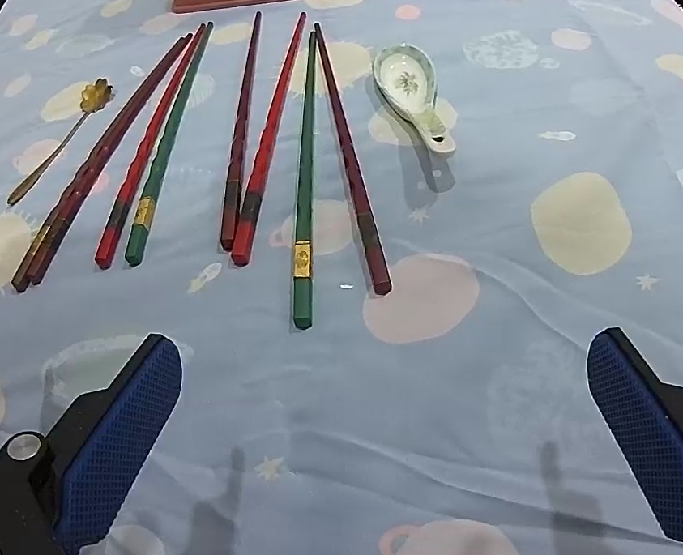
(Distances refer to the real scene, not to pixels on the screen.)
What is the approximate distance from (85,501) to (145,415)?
2.9 cm

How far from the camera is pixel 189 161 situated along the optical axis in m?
0.270

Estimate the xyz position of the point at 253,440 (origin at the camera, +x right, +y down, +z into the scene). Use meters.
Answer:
(-0.032, 0.060, 0.175)

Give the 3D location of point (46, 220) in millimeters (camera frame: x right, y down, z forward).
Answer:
(-167, -25, 248)

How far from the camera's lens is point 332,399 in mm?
182

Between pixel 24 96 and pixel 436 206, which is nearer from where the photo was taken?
pixel 436 206

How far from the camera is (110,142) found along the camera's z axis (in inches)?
11.20

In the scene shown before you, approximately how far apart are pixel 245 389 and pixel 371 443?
5.2 cm

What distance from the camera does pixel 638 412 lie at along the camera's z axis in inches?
3.32

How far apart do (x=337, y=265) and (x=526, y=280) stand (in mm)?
81

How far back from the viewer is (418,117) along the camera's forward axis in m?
0.256

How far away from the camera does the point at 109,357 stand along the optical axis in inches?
7.92

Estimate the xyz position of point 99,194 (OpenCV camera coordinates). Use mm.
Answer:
(-139, -42, 262)

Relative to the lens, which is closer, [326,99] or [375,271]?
[375,271]

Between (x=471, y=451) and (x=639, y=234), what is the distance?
5.00 inches

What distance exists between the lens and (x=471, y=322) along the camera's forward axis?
0.631 feet

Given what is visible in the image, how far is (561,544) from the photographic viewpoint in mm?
138

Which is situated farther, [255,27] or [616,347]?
[255,27]

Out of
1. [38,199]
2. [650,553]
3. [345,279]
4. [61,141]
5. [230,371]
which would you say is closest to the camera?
[650,553]

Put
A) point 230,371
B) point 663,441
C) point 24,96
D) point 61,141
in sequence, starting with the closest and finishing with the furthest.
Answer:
point 663,441, point 230,371, point 61,141, point 24,96

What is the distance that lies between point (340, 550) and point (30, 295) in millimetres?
190

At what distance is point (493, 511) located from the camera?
14.9 centimetres
